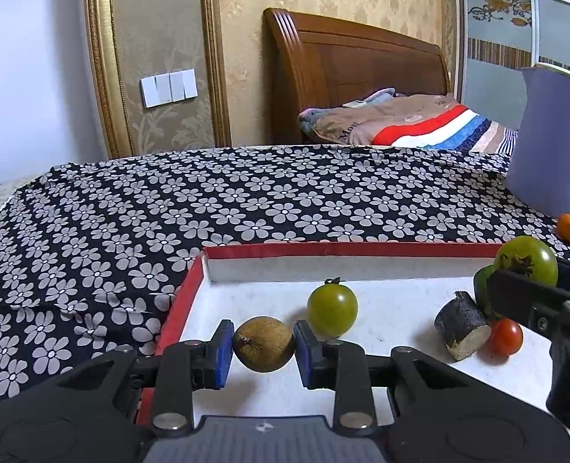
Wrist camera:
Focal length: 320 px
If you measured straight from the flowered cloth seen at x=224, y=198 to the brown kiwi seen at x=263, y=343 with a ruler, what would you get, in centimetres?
28.2 centimetres
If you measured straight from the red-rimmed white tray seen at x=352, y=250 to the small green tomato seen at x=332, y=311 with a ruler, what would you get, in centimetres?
6.1 centimetres
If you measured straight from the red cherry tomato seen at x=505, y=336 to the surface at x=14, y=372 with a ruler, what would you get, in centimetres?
37.3 centimetres
